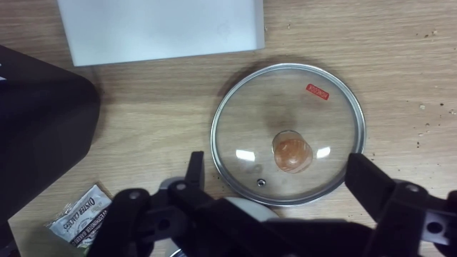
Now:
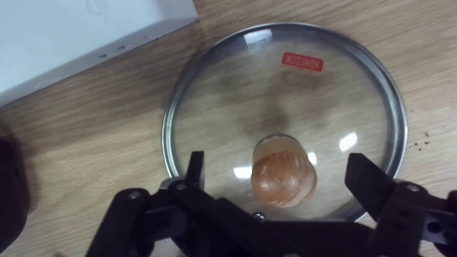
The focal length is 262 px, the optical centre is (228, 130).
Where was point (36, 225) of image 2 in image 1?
[89, 156]
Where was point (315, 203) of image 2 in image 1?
[297, 183]
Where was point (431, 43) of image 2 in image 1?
[389, 101]
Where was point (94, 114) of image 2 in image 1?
[168, 87]
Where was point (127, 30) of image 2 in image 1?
[237, 48]
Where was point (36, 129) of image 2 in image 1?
[120, 85]
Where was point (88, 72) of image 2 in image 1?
[175, 58]
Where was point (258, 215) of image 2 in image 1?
[261, 181]
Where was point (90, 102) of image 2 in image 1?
[168, 78]
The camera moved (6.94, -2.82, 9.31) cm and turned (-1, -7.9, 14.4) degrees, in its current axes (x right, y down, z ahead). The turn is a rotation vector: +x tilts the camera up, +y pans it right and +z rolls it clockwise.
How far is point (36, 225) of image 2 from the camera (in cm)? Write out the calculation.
In image 1: (89, 156)
Lens distortion: small
Corrected for the turn = (89, 156) rotated by (1, 7.9, -14.4) degrees = (142, 177)
Parallax in x = 142 - 36 = 106 px
Pixels from centre = 142 - 228 = -86 px
Depth = (focal length * move right - pixels from centre * move ahead) / parallax = (262 * 6.94 - (-86) * 9.31) / 106 = (1818.28 - (-800.66)) / 106 = 2618.94 / 106 = 24.7 cm
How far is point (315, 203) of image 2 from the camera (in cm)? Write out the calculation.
In image 1: (297, 183)
Lens distortion: small
Corrected for the turn = (297, 183) rotated by (1, 7.9, -14.4) degrees = (348, 157)
Parallax in y = 157 - 203 = -46 px
Pixels from centre = 157 - 130 = 27 px
Depth = (focal length * move down - pixels from centre * move ahead) / parallax = (262 * (-2.82) - 27 * 9.31) / (-46) = (-738.84 - 251.37) / (-46) = -990.21 / (-46) = 21.5 cm
